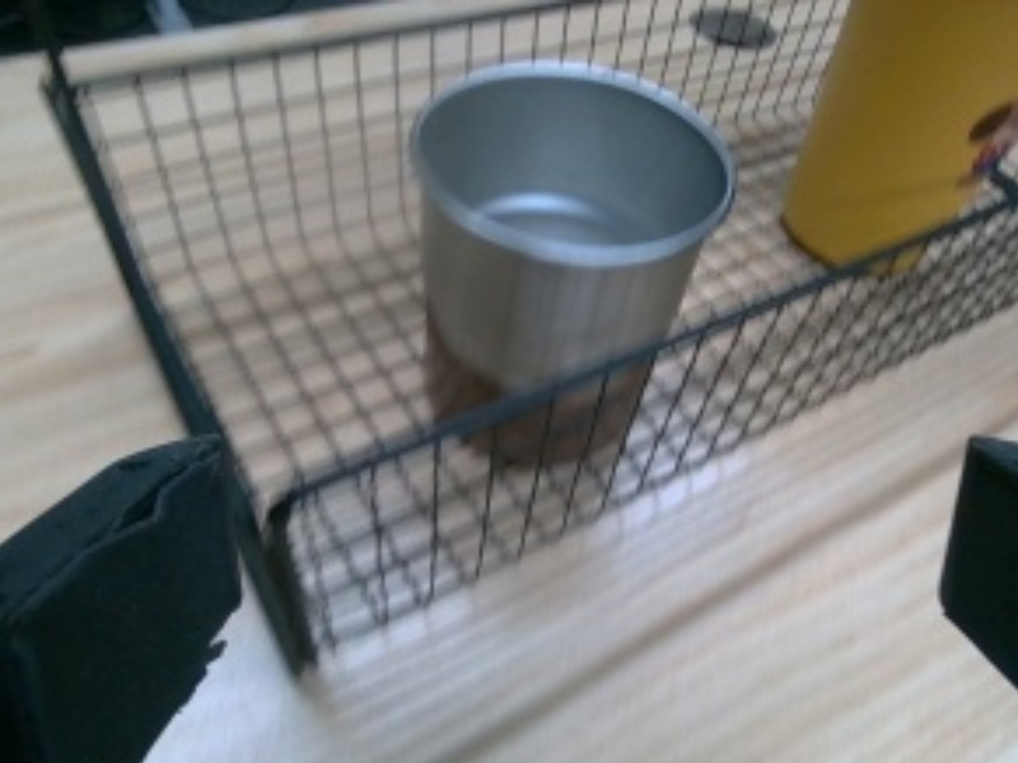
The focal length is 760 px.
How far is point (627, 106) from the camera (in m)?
0.207
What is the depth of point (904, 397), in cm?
26.1
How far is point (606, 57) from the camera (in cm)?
38.3
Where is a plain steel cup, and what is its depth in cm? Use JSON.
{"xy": [571, 166], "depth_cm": 22.5}
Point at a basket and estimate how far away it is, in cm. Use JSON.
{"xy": [295, 236], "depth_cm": 27.8}
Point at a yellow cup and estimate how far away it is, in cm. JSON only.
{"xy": [949, 71], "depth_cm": 22.7}
